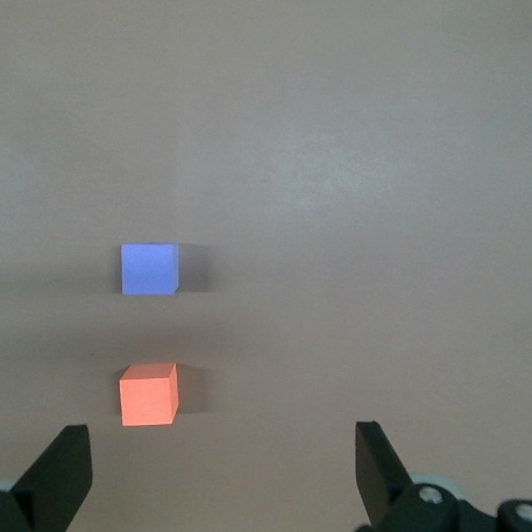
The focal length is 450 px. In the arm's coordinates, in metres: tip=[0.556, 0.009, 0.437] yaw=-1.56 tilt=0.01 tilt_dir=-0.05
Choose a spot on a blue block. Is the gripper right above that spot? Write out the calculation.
Blue block: at (148, 264)
Going straight down, the gripper lands at: (241, 278)
Gap right in the image ≈ -0.109 m
Gap up in the image ≈ 0.026 m
Image right, in the arm's axes = (cos(yaw), sin(yaw)) = (cos(-1.56), sin(-1.56)) = (0.011, -1.000)
Image up, in the arm's axes = (-sin(yaw), cos(yaw)) = (1.000, 0.011)
Move = gap right × image right + gap up × image up = -0.109 × (0.011, -1.000) + 0.026 × (1.000, 0.011) = (0.025, 0.109) m
Target = tip + move = (0.556, 0.009) + (0.025, 0.109) = (0.581, 0.118) m
Distance to move = √(0.025² + 0.109²) = 0.112 m
Lined up (within 0.02 m)? 0.112 ≥ 0.02, so no
